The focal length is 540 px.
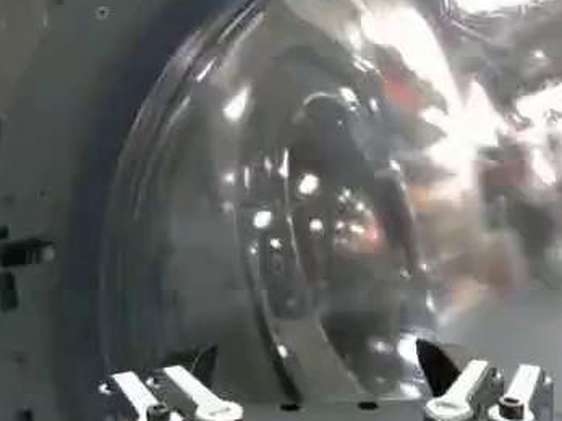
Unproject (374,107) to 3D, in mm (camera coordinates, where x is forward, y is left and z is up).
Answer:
(255, -45, 49)

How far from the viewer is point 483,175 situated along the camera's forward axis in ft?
0.856

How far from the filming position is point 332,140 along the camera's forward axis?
0.846 ft

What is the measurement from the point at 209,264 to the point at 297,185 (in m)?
0.058

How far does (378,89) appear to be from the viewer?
0.252 metres

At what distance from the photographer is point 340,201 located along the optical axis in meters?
0.262

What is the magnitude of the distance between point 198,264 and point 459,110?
14.7cm

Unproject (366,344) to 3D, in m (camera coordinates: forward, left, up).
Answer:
(0.266, -0.043, -0.067)

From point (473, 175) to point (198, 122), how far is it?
136 mm

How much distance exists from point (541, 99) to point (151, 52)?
0.183 metres

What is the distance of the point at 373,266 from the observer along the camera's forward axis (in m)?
0.264

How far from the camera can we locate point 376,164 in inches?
10.17

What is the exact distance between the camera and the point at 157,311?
0.865 feet

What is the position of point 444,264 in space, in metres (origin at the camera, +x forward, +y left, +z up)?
(0.265, -0.082, -0.027)

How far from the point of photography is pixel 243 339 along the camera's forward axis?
0.867ft

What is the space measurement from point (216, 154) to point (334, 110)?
0.060 m

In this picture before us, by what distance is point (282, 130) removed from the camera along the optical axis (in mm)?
260

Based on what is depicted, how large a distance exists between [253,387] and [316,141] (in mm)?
124
